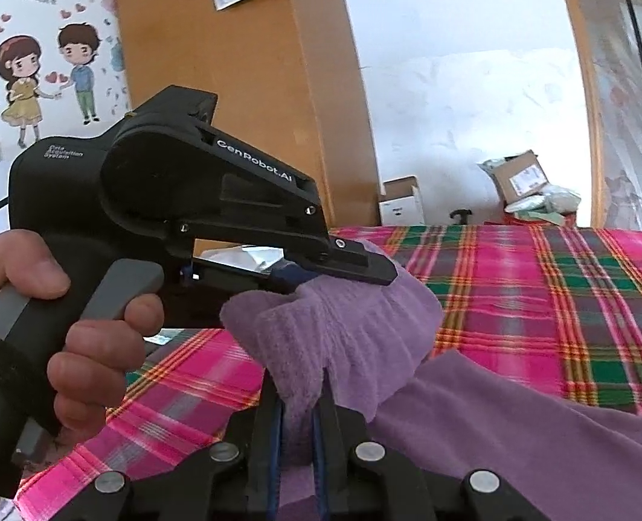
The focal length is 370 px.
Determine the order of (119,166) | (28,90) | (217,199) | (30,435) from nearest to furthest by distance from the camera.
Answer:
(30,435)
(119,166)
(217,199)
(28,90)

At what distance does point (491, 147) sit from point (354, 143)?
0.572 metres

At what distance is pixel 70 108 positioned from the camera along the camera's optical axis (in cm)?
110.2

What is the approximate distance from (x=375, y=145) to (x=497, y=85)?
1.993 ft

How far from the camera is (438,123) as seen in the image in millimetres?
1433

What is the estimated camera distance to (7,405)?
7.4 centimetres

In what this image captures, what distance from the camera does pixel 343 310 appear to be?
0.165 metres

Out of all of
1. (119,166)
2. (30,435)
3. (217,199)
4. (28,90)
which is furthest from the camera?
(28,90)

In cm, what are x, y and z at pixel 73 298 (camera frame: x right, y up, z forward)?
(-8.4, -1.2, 10.6)

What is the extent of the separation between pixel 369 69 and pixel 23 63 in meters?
1.405

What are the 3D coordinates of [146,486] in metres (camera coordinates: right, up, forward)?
(-0.038, -0.050, 0.064)

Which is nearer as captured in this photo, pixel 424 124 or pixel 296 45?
pixel 296 45

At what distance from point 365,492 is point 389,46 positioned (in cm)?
165.6

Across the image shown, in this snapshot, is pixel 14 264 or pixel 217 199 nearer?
pixel 14 264

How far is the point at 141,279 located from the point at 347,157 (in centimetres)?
124.2

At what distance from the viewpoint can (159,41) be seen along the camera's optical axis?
1144 mm

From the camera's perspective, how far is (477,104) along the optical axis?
1328 millimetres

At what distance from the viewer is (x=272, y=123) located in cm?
112.1

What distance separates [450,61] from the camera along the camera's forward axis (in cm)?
130.4

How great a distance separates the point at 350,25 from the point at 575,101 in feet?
3.244

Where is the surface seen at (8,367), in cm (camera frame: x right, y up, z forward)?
(-9.5, -3.2, 8.0)

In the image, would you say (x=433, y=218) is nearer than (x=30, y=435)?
No

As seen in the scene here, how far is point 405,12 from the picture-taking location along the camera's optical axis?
1289mm
